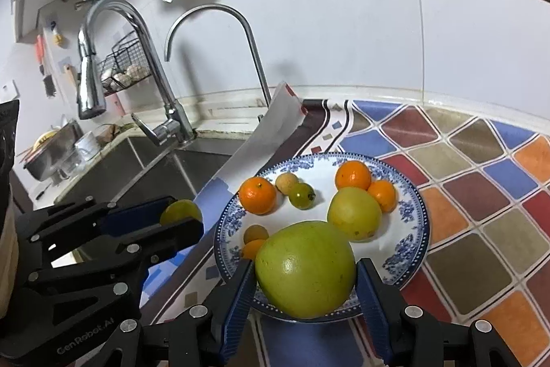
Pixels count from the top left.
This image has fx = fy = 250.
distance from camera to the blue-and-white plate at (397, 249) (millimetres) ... 209
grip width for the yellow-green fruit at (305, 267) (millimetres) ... 47
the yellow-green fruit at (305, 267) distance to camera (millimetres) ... 105
